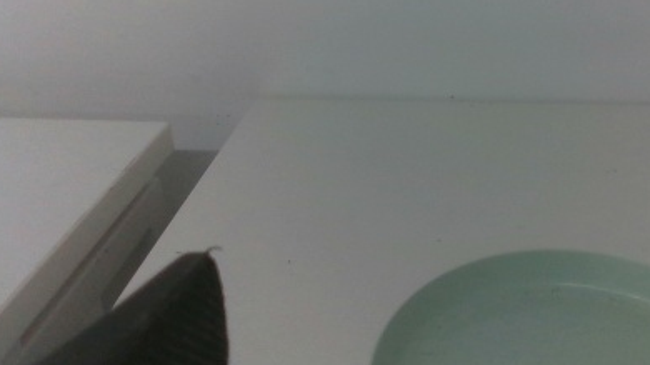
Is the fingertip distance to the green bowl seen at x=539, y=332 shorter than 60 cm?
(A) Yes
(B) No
A
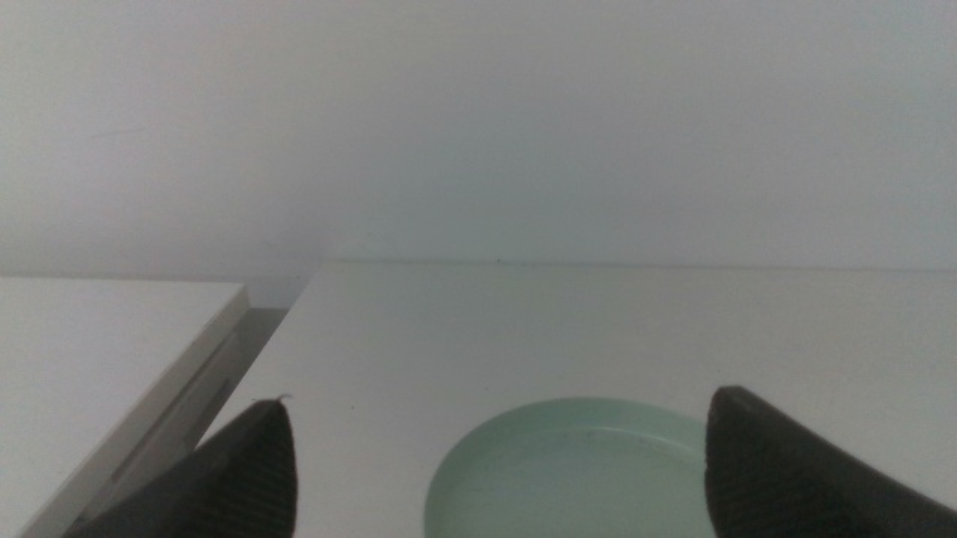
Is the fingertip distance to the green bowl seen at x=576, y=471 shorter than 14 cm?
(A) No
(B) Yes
A
